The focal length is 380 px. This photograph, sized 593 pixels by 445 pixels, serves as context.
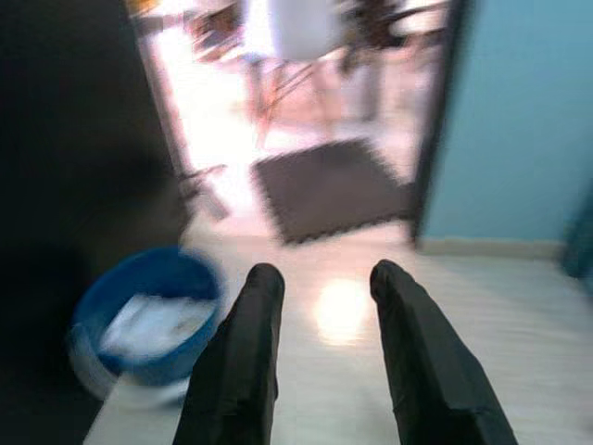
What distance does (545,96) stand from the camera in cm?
82.9

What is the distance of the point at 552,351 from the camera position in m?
0.882

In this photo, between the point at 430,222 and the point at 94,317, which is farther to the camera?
the point at 430,222

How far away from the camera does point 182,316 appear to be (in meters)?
0.808

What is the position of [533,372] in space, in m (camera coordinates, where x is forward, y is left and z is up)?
(0.848, -0.520, -0.337)

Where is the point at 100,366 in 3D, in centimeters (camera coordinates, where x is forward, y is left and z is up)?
(71.1, 37.5, -27.3)

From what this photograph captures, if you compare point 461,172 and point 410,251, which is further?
point 410,251

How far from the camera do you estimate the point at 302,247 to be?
1.161 m

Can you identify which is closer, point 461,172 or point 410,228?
point 461,172

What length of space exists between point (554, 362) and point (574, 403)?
86 mm

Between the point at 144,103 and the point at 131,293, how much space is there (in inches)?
17.21

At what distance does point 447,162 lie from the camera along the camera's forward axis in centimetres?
95.3

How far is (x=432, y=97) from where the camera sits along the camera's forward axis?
92.1 centimetres

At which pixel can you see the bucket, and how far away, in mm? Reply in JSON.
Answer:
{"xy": [147, 314], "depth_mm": 807}

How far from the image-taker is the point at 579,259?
3.418ft

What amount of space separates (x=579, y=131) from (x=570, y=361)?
523 millimetres

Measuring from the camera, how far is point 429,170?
100.0 cm

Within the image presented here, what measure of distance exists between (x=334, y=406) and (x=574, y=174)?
78.9 cm
